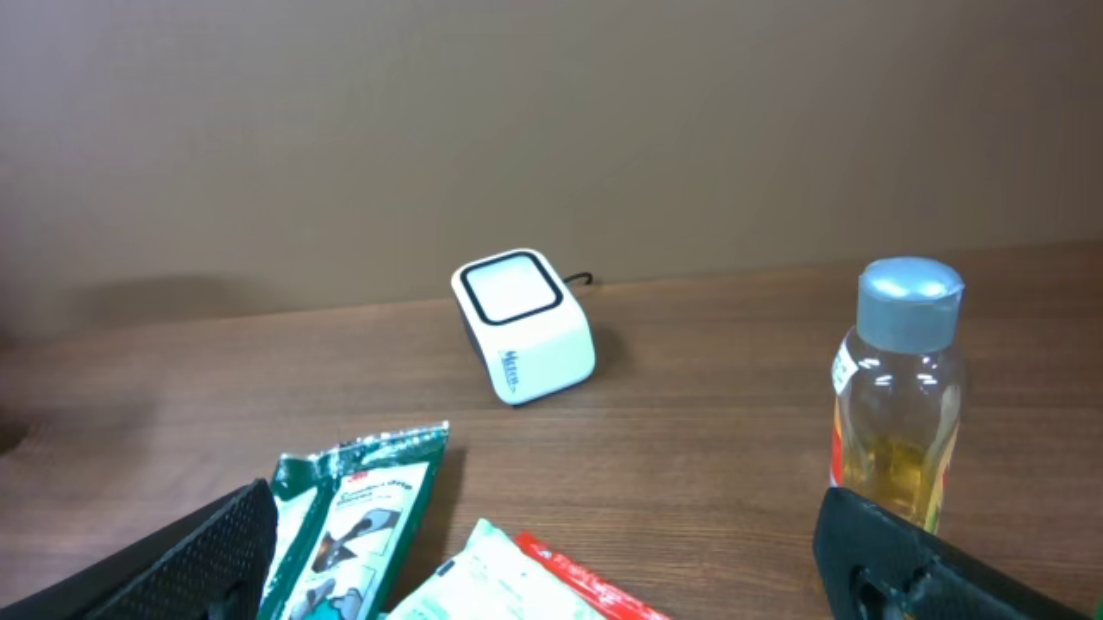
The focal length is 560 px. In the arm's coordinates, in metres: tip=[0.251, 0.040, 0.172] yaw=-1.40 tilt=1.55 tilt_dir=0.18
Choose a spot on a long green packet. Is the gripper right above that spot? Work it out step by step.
Long green packet: pixel (354, 489)
Spot straight below the gripper: below the picture
Gap right in the picture ≈ -0.154 m
Gap up in the picture ≈ 0.199 m
Picture right, in the arm's axes = (cos(yaw), sin(yaw)) = (cos(-1.40), sin(-1.40)) = (0.170, -0.985)
Picture up, in the arm's axes = (-sin(yaw), cos(yaw)) = (0.985, 0.170)
Move = gap right × picture right + gap up × picture up = -0.154 × (0.170, -0.985) + 0.199 × (0.985, 0.170) = (0.170, 0.186) m
New position = tip + move = (0.251, 0.040) + (0.170, 0.186) = (0.421, 0.226) m
Length of the move = √(0.170² + 0.186²) = 0.252 m
Lined up (within 0.02 m)? 0.252 ≥ 0.02, so no
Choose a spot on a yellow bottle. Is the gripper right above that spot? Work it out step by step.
Yellow bottle: pixel (898, 371)
Spot straight below the gripper: below the picture
Gap right in the picture ≈ 0.120 m
Gap up in the picture ≈ 0.103 m
Picture right, in the arm's axes = (cos(yaw), sin(yaw)) = (cos(-1.40), sin(-1.40)) = (0.170, -0.985)
Picture up, in the arm's axes = (-sin(yaw), cos(yaw)) = (0.985, 0.170)
Move = gap right × picture right + gap up × picture up = 0.120 × (0.170, -0.985) + 0.103 × (0.985, 0.170) = (0.122, -0.101) m
New position = tip + move = (0.251, 0.040) + (0.122, -0.101) = (0.373, -0.061) m
Length of the move = √(0.122² + (-0.101)²) = 0.158 m
Lined up (within 0.02 m)? 0.158 ≥ 0.02, so no
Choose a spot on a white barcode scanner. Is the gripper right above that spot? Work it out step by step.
White barcode scanner: pixel (526, 324)
Spot straight below the gripper: below the picture
Gap right in the picture ≈ -0.041 m
Gap up in the picture ≈ 0.324 m
Picture right, in the arm's axes = (cos(yaw), sin(yaw)) = (cos(-1.40), sin(-1.40)) = (0.170, -0.985)
Picture up, in the arm's axes = (-sin(yaw), cos(yaw)) = (0.985, 0.170)
Move = gap right × picture right + gap up × picture up = -0.041 × (0.170, -0.985) + 0.324 × (0.985, 0.170) = (0.312, 0.095) m
New position = tip + move = (0.251, 0.040) + (0.312, 0.095) = (0.563, 0.135) m
Length of the move = √(0.312² + 0.095²) = 0.326 m
Lined up (within 0.02 m)? 0.326 ≥ 0.02, so no
